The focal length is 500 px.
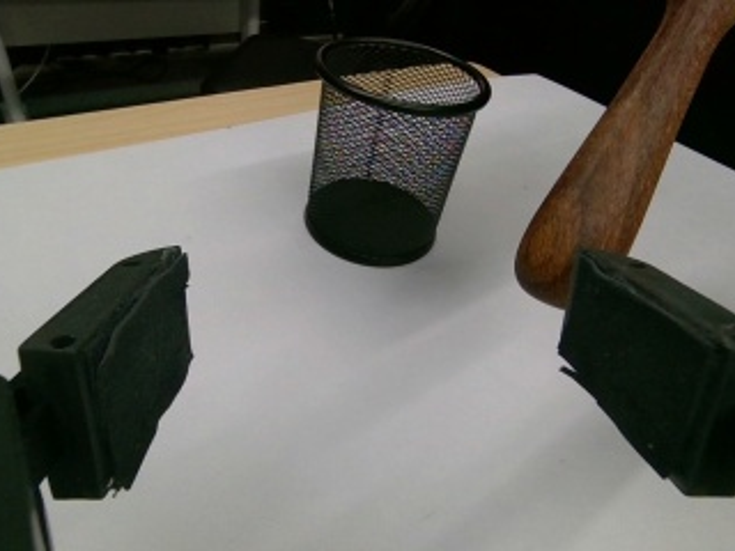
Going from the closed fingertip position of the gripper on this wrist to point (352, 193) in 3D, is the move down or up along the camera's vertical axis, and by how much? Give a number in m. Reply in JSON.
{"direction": "up", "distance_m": 0.045}

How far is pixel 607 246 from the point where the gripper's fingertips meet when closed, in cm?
8.0

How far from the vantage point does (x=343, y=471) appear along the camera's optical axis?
196 mm

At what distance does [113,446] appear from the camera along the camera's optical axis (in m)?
0.071

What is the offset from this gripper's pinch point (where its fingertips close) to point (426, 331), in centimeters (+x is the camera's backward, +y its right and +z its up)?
(-14.8, 2.5, -2.7)

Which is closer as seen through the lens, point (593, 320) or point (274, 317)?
point (593, 320)

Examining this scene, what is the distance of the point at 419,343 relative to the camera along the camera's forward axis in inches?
9.94

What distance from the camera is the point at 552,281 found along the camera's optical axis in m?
0.155

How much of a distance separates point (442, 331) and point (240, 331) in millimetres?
103

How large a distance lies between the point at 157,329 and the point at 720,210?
463 mm

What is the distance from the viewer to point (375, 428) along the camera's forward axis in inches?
8.40

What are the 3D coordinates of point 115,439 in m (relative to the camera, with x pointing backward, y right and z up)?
(-0.072, -0.037, -0.024)

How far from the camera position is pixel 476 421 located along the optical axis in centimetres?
22.5

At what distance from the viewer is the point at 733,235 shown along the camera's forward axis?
0.386 meters

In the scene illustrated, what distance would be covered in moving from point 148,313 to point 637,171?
14.2 cm

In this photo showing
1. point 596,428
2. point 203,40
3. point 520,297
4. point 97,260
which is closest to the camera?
point 596,428

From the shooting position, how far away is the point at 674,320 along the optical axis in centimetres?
7.5

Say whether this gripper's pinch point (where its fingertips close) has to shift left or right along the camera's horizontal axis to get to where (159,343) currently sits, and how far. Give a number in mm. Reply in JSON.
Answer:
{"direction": "left", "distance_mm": 41}

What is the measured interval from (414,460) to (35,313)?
0.603 ft

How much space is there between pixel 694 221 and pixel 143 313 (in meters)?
0.426

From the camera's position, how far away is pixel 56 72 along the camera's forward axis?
169.6 cm

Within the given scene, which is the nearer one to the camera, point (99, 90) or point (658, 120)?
point (658, 120)

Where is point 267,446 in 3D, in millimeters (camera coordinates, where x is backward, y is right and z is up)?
(-198, -40, -69)

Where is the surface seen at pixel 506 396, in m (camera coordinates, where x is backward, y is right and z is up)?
(-0.238, 0.065, -0.057)

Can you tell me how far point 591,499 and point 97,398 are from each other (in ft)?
0.672

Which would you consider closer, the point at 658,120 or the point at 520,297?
the point at 658,120

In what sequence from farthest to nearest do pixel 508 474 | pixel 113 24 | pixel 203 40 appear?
1. pixel 203 40
2. pixel 113 24
3. pixel 508 474
